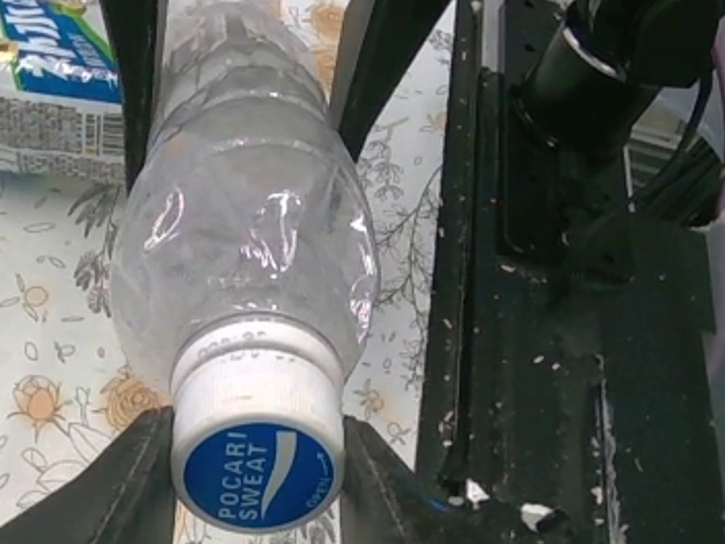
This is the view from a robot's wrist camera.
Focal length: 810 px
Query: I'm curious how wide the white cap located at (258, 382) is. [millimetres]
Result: 28 mm
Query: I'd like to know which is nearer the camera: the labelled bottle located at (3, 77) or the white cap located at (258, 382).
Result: The white cap
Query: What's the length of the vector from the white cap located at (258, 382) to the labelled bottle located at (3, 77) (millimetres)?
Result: 230 mm
